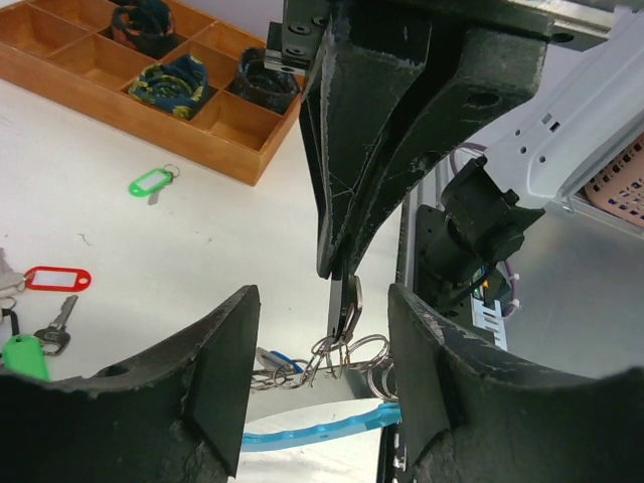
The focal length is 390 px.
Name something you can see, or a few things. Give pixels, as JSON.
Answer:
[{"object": "blue band", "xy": [314, 431]}]

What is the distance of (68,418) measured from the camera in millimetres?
43

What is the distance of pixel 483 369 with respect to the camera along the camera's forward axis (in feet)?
0.233

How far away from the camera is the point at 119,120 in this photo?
444 mm

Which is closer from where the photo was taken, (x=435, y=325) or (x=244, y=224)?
(x=435, y=325)

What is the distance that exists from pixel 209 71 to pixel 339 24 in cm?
53.3

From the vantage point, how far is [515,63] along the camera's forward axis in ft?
0.286

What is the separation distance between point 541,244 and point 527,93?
577 mm

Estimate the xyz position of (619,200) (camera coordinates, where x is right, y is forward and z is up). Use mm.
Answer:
(516, 688, 71)

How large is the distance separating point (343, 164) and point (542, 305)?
48.0 cm

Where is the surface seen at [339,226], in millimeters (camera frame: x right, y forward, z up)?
(4, 151, 5)

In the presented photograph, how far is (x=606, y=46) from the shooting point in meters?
0.296

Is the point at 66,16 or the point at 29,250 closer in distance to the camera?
the point at 29,250

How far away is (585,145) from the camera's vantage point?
319mm

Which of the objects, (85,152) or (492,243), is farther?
(85,152)

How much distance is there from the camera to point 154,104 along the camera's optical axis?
0.422 m

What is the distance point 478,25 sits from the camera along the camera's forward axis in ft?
0.280

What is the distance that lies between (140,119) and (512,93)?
441mm
